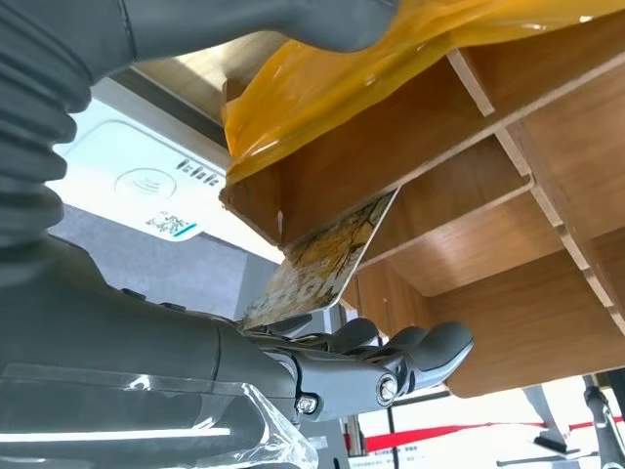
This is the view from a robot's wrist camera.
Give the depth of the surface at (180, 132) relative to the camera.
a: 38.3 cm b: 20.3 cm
b
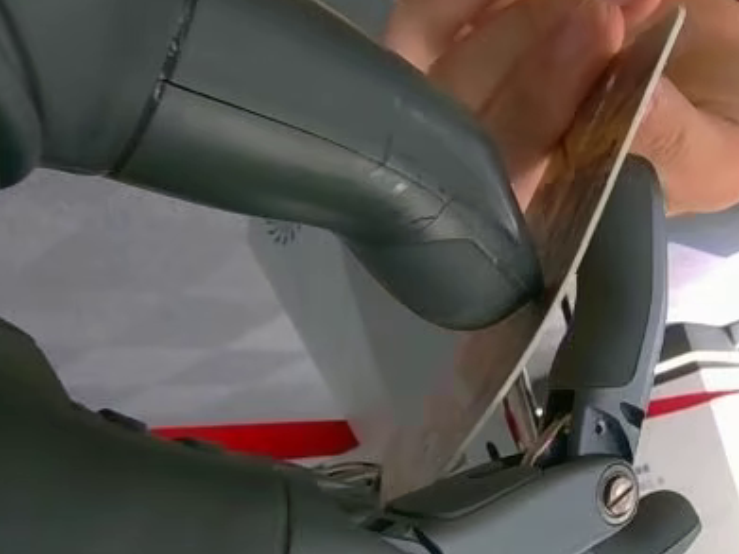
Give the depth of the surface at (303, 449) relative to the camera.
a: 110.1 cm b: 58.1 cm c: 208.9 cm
a
